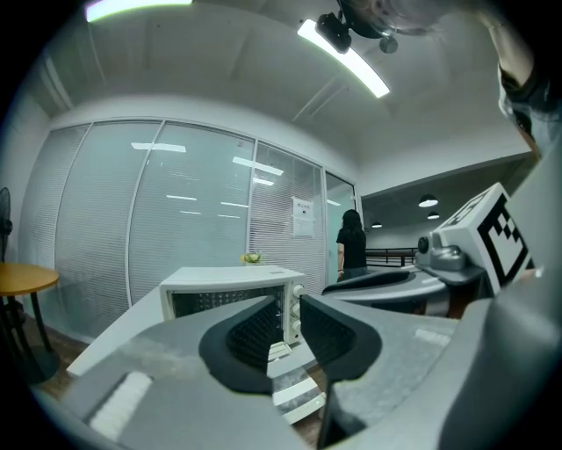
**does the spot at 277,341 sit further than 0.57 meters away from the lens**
Nope.

